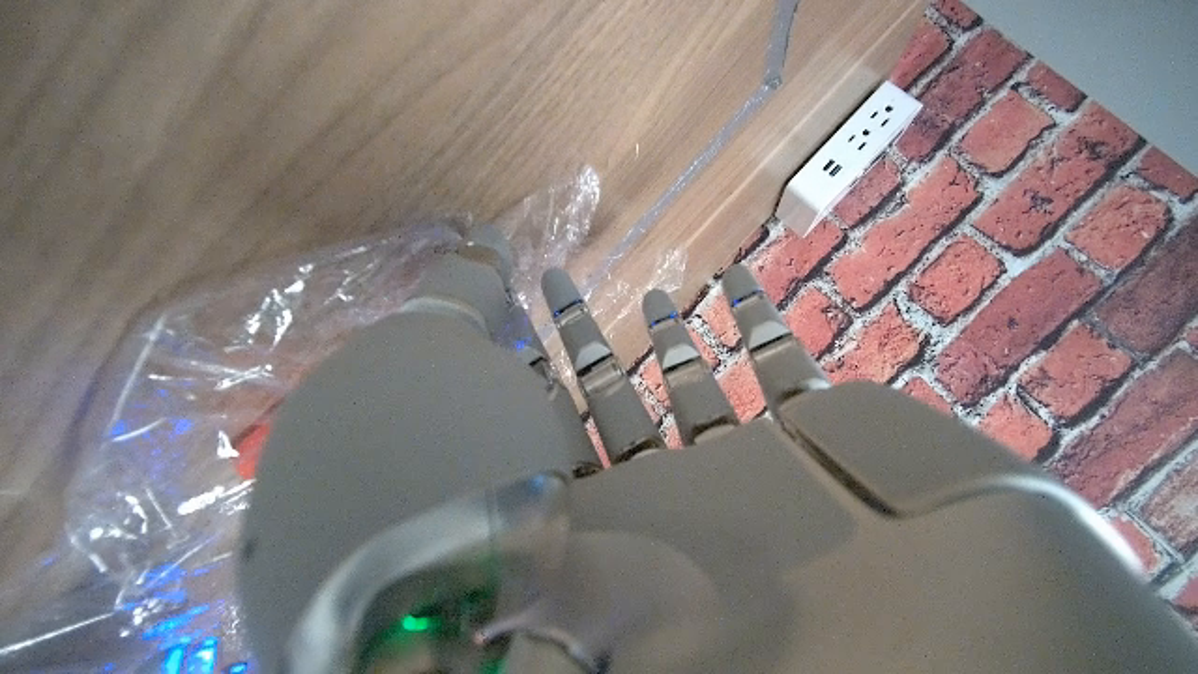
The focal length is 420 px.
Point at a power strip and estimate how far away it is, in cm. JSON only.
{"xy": [843, 160], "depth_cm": 41.7}
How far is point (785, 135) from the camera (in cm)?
33.4
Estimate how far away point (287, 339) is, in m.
0.123
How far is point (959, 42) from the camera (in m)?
0.487
